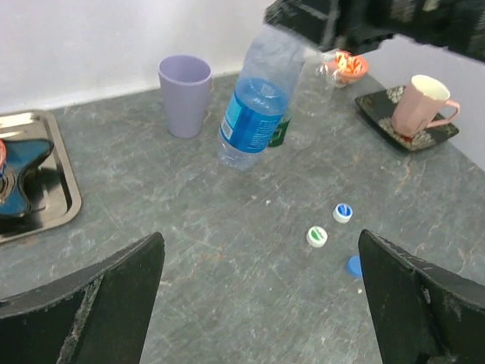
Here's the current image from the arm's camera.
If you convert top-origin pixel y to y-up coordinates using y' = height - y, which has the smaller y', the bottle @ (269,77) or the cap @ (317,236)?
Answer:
the cap
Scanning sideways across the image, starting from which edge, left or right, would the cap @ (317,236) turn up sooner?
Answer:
right
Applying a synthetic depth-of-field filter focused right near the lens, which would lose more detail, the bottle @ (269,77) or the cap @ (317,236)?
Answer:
the cap
